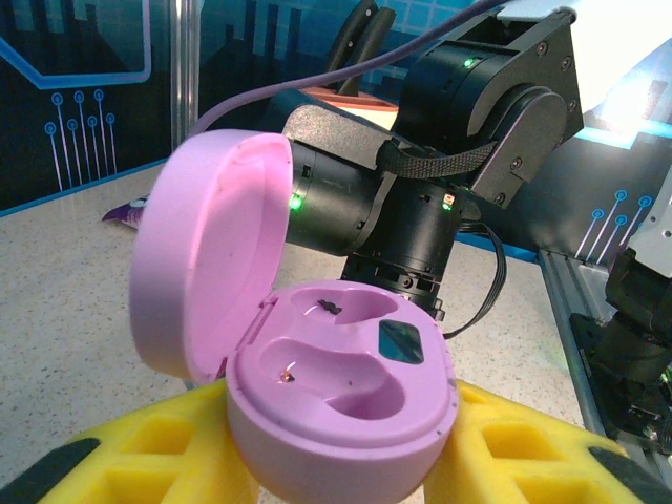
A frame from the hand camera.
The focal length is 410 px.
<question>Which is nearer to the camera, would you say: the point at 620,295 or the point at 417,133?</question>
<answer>Looks like the point at 417,133.</answer>
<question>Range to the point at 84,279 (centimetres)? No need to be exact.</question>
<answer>It's roughly 44 centimetres from the lens.</answer>
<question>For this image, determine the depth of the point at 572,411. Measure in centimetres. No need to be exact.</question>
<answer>The point at 572,411 sits about 39 centimetres away.</answer>
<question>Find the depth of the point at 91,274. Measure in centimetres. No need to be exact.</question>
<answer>Its depth is about 44 centimetres.</answer>
